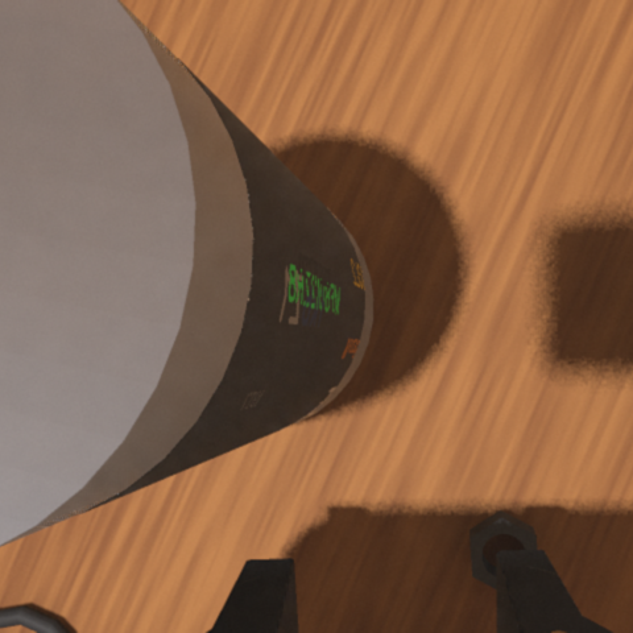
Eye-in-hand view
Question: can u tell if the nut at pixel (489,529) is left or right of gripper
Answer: Easy: right.

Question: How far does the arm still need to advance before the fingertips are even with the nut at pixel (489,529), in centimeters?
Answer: About 2.7 cm, forward only.

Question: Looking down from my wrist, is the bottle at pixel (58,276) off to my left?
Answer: yep

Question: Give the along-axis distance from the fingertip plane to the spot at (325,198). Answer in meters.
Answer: Close to 0.063 m.

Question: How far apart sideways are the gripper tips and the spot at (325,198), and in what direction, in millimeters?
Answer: Probably 18 mm to the left.

